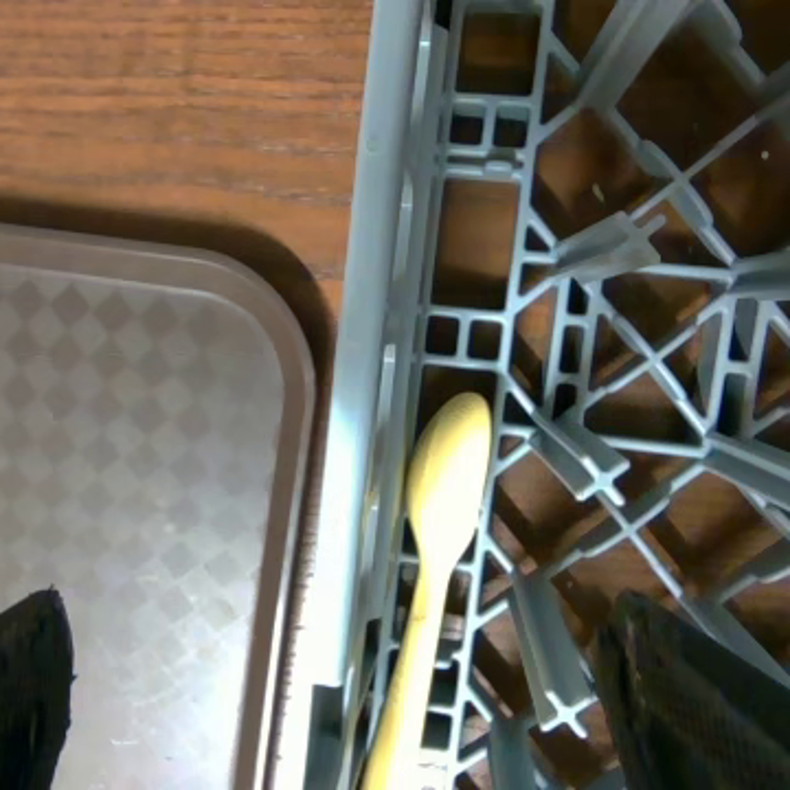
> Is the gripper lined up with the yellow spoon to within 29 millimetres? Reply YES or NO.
NO
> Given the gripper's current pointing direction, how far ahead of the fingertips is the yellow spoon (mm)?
114 millimetres
